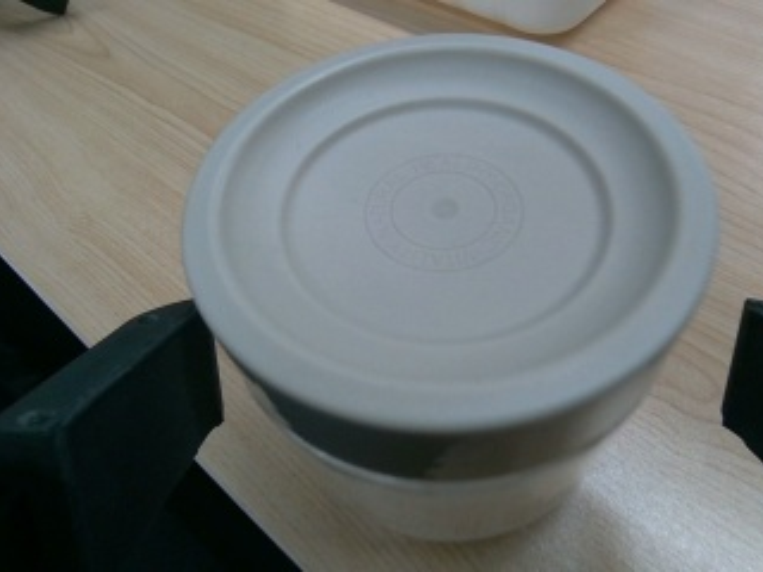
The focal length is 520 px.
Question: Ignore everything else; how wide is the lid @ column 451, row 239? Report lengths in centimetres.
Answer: 7.7 centimeters

